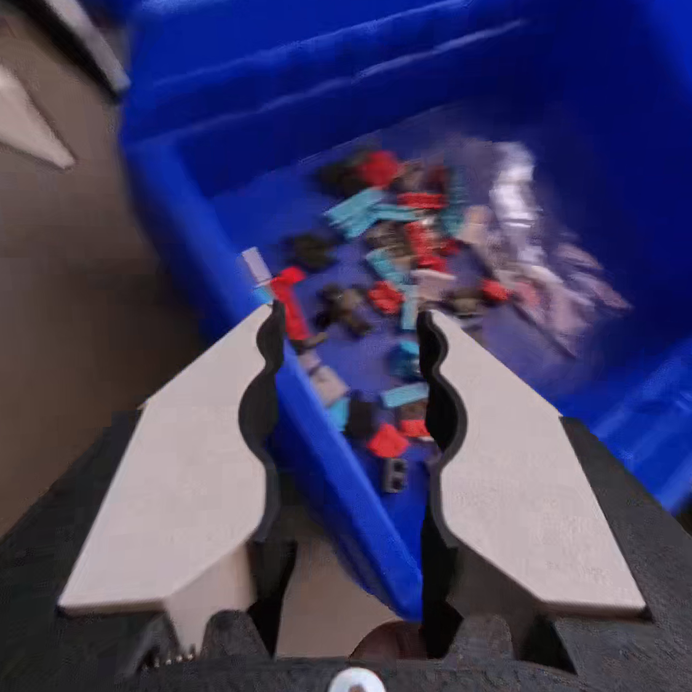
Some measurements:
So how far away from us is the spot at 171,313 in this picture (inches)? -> 10.1 in
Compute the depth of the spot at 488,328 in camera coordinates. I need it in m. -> 0.279 m
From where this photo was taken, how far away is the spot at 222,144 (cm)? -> 21.4 cm
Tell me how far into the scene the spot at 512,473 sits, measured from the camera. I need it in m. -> 0.081 m
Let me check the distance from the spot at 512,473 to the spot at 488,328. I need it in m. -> 0.207 m
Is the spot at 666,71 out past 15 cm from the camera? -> Yep
